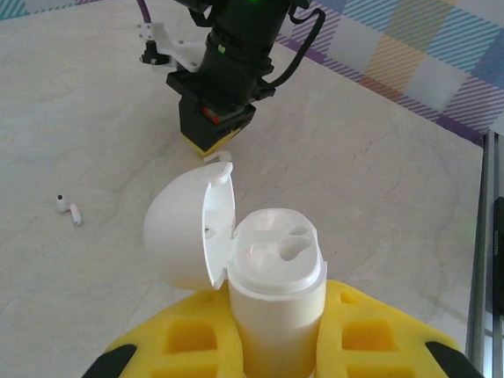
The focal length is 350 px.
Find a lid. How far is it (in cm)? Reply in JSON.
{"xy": [188, 227], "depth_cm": 6.3}
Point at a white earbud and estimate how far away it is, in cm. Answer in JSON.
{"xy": [63, 205], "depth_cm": 30.6}
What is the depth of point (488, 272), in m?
0.393
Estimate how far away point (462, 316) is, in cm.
34.2
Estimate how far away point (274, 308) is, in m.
0.063
